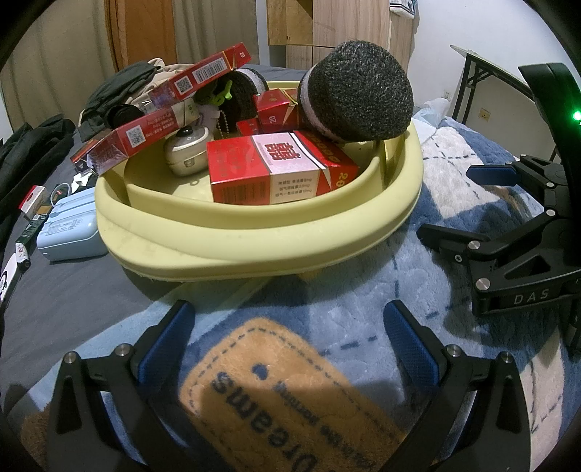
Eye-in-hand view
Along the viewing direction, how far away is point (168, 157)? No need to be exact. Reply in plain English.
=> Maybe 0.14 m.
dist point (168, 157) to point (219, 244)? No need to be exact. Reply in plain English.
=> Around 0.11 m.
Judging from the image, how far is point (314, 418) from point (411, 265)? No need to be exact. Reply in plain English.
=> That's roughly 0.10 m.
Which is farther away in this picture, point (154, 161) or point (219, 244)? Reply in plain English.
=> Point (154, 161), it's more distant.
Depth of point (411, 265) from the viewer? No need to be exact. Reply in plain English.
=> Roughly 0.12 m.
Depth reading at point (422, 315)? No need to be exact. Reply in plain English.
=> 0.10 m or so.
Of point (314, 418) and point (250, 166), which one is farther from the camera? Reply in plain English.
=> point (250, 166)
